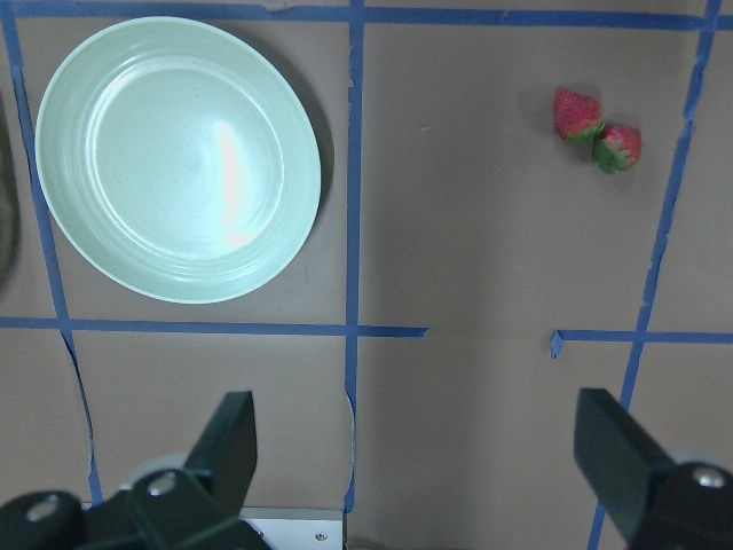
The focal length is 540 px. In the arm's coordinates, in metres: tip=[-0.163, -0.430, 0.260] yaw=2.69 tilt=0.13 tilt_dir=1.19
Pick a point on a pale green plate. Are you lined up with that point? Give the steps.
Pale green plate: pixel (176, 151)
Spot straight below the gripper: (394, 211)
Error right in the picture ≈ -0.158 m
Error up in the picture ≈ 0.048 m
Picture right, in the arm's axes = (cos(yaw), sin(yaw)) = (cos(2.69), sin(2.69)) = (-0.900, 0.436)
Picture up, in the arm's axes = (-sin(yaw), cos(yaw)) = (-0.436, -0.900)
Move = error right × picture right + error up × picture up = -0.158 × (-0.900, 0.436) + 0.048 × (-0.436, -0.900) = (0.121, -0.112) m
Goal = tip + move = (-0.163, -0.430) + (0.121, -0.112) = (-0.042, -0.542) m
Distance to move = √(0.121² + (-0.112)²) = 0.165 m
Lined up (within 0.02 m)? 0.165 ≥ 0.02, so no
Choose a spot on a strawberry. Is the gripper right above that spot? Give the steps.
Strawberry: pixel (578, 123)
Spot straight below the gripper: (394, 211)
Error right in the picture ≈ 0.123 m
Error up in the picture ≈ 0.065 m
Picture right, in the arm's axes = (cos(yaw), sin(yaw)) = (cos(2.69), sin(2.69)) = (-0.900, 0.436)
Picture up, in the arm's axes = (-sin(yaw), cos(yaw)) = (-0.436, -0.900)
Move = error right × picture right + error up × picture up = 0.123 × (-0.900, 0.436) + 0.065 × (-0.436, -0.900) = (-0.139, -0.005) m
Goal = tip + move = (-0.163, -0.430) + (-0.139, -0.005) = (-0.302, -0.435) m
Distance to move = √((-0.139)² + (-0.005)²) = 0.139 m
Lined up (within 0.02 m)? 0.139 ≥ 0.02, so no
